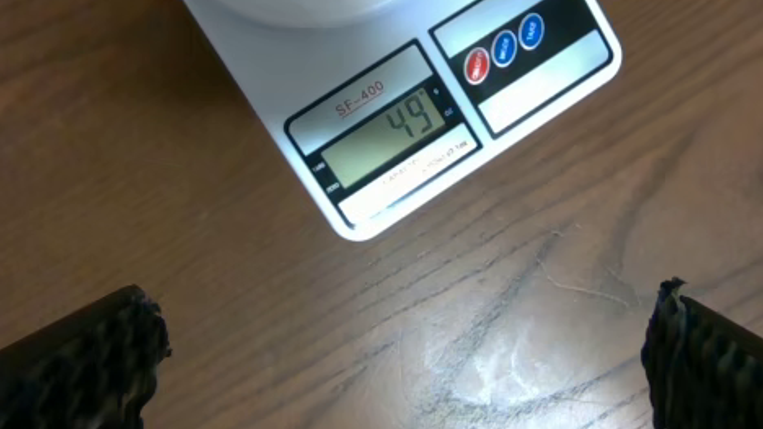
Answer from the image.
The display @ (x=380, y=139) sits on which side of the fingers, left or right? Left.
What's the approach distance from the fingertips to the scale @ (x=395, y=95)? 14cm.
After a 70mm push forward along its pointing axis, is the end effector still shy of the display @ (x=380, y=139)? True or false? True.
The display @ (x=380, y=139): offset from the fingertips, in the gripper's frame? Left: 1cm; down: 3cm; forward: 13cm.
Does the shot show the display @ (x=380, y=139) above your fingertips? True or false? True.
